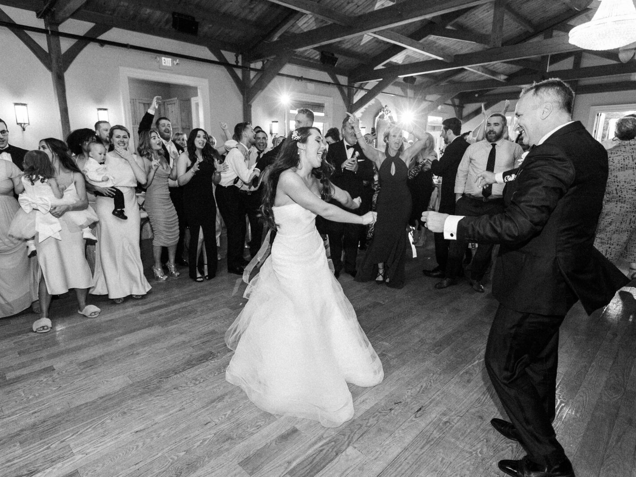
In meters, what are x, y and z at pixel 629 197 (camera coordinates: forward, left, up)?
(3.66, -2.86, 0.38)

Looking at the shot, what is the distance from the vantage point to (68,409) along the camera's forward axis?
2.07 m

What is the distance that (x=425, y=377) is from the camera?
2.49 meters

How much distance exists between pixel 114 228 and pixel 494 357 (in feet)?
10.6

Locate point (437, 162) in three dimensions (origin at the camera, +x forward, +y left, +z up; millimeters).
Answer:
(4597, -1405, 900)

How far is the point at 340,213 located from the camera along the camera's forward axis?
84.6 inches

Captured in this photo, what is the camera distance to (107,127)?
178 inches

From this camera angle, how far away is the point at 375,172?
4.51 meters

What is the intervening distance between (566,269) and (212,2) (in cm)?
727

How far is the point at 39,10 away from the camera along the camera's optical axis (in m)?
5.38

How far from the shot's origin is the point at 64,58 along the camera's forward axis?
19.0 feet

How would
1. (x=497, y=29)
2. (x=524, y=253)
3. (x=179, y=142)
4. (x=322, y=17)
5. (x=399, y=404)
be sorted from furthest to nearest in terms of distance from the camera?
(x=497, y=29) > (x=322, y=17) > (x=179, y=142) > (x=399, y=404) > (x=524, y=253)

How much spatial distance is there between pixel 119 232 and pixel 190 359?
1.56m

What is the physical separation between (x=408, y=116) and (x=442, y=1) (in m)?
3.32

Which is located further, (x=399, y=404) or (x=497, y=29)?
(x=497, y=29)

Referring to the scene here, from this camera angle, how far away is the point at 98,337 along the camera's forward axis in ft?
9.48

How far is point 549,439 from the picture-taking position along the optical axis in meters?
1.60

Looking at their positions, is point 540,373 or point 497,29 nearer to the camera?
point 540,373

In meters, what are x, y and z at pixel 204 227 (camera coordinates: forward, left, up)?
(4.14, 1.24, 0.12)

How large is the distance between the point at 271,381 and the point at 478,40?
30.9 ft

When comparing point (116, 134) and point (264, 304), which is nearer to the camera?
point (264, 304)

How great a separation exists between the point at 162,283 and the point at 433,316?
111 inches

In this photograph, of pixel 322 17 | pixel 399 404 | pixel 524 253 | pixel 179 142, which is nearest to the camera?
pixel 524 253
